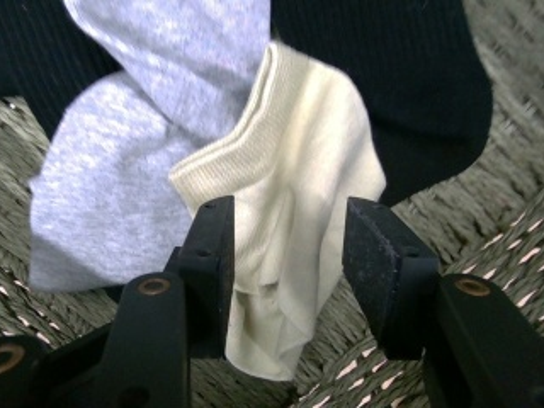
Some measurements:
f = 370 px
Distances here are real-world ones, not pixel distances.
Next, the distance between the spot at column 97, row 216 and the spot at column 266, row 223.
About 0.063 metres.
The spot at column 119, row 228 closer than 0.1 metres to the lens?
Nope.
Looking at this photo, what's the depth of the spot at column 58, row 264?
About 0.140 metres.
